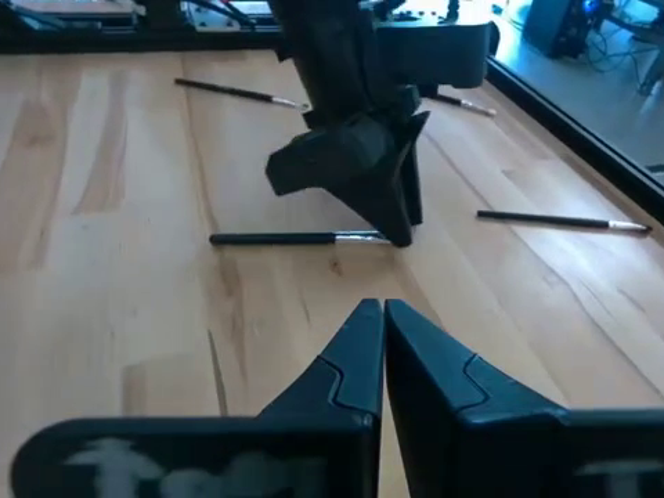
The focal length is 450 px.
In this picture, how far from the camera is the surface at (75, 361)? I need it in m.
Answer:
It's about 0.232 meters away.
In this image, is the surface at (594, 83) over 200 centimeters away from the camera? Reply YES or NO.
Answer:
YES
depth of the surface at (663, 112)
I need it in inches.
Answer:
I'd say 98.8 inches.
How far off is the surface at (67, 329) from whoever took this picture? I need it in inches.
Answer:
9.7 inches from the camera.
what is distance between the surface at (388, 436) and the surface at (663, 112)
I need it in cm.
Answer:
Estimated: 309.2 centimeters.
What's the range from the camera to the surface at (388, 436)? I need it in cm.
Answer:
Around 21.7 centimeters.
